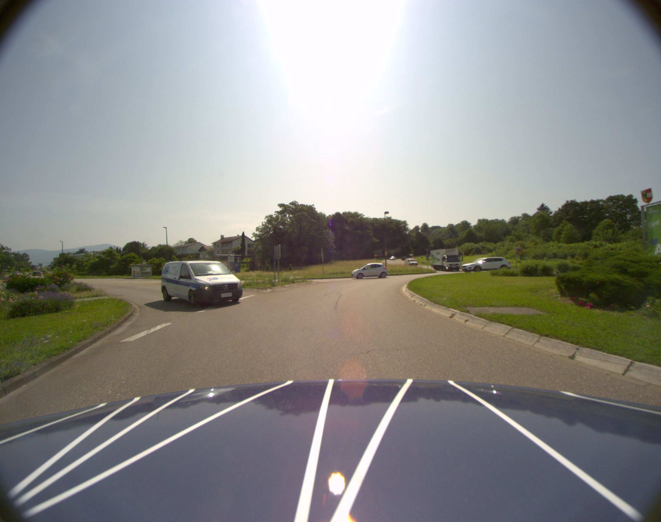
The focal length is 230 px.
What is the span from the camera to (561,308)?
617cm

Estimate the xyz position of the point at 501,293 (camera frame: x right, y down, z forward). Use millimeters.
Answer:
(6425, 1124, 8797)

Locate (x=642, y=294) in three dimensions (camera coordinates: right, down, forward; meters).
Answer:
(7.22, 0.72, 5.39)

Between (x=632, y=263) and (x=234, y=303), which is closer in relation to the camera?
(x=632, y=263)

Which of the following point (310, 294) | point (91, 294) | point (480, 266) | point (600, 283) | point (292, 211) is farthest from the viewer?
point (292, 211)

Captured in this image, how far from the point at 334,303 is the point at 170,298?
290 inches

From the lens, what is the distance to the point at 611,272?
6088 millimetres

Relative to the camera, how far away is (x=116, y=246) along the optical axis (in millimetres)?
64454

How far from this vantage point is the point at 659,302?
5161mm

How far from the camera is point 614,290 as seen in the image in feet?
18.0

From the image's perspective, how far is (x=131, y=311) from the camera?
8824mm

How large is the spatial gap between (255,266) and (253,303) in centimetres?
4801

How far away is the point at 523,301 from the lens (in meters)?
7.08

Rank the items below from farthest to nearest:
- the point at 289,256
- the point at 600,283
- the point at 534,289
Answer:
the point at 289,256, the point at 534,289, the point at 600,283

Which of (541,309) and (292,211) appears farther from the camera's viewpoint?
(292,211)

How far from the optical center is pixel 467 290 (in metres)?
10.0

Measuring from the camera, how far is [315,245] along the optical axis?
6969cm

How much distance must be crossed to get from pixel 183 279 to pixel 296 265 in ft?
194

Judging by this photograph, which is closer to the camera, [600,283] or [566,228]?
[600,283]

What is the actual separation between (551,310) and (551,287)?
4998 mm

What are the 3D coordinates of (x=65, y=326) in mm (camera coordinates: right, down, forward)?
(-7732, 1815, 6737)

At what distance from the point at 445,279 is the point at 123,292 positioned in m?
22.3

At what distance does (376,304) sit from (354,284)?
29.7ft
